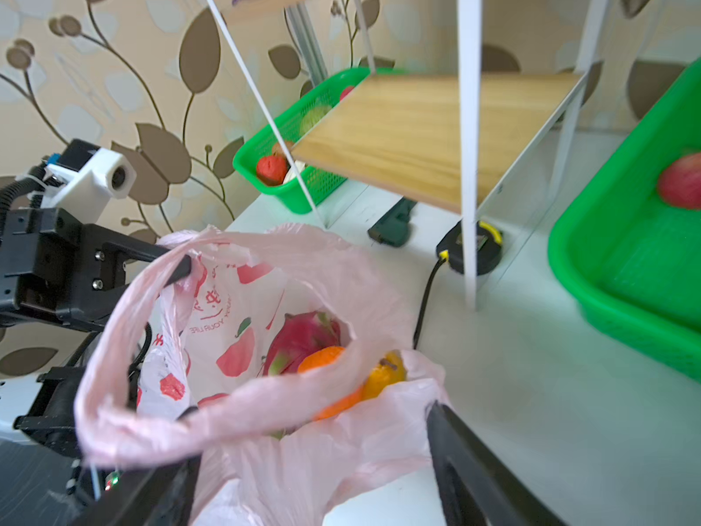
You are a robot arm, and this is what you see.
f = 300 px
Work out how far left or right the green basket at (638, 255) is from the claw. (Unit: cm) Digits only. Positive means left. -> -35.6
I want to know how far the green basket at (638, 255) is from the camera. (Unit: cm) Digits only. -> 32.3
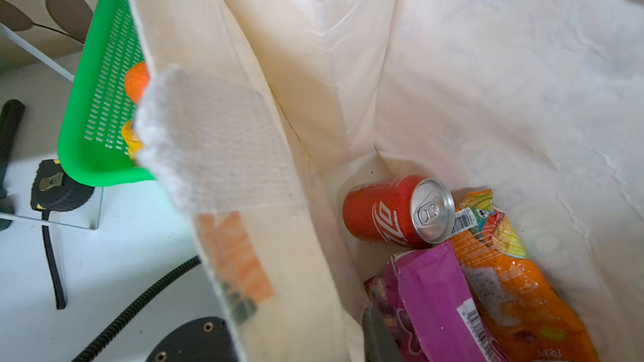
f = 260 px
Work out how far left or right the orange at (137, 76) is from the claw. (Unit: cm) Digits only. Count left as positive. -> 27.1
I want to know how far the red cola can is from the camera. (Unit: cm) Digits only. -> 20.4
